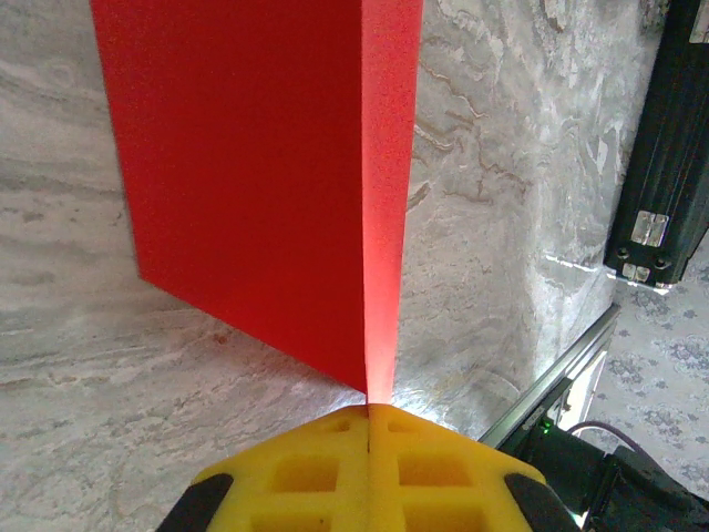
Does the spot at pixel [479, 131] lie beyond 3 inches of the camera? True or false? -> true
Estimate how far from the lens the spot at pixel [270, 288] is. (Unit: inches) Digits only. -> 3.2
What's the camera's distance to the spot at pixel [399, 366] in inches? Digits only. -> 7.8
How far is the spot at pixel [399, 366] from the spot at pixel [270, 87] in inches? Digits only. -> 6.1
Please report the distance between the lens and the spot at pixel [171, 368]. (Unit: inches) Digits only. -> 4.4
